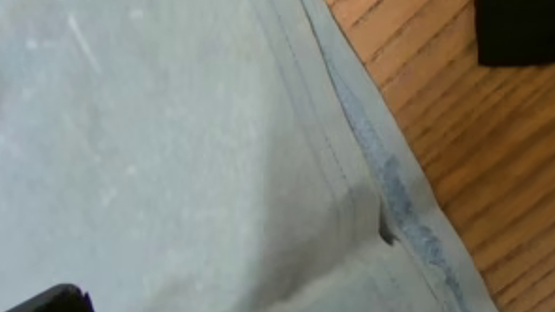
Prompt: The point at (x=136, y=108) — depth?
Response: Approx. 8.6 inches.

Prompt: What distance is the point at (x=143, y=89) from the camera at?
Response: Approx. 8.5 inches.

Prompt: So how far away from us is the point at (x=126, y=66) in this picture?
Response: Approx. 8.5 inches.

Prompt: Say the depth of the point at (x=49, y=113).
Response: Approx. 8.8 inches.

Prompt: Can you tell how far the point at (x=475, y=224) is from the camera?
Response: Approx. 7.9 inches.

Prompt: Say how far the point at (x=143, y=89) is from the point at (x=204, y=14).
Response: Approx. 1.3 inches.

